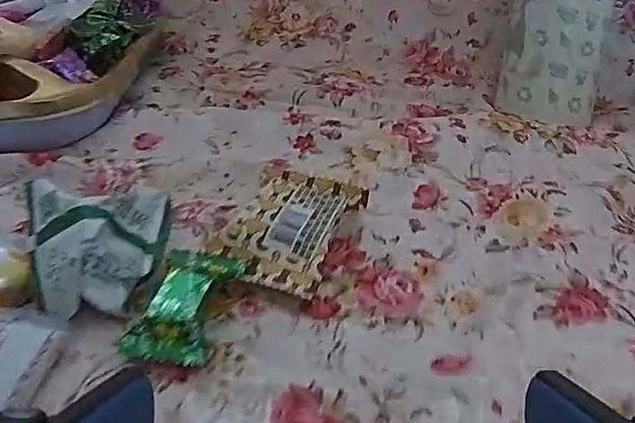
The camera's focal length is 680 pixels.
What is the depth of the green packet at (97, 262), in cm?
25.5
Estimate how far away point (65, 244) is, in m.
0.241
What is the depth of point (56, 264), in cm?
24.1
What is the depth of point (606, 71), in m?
0.425
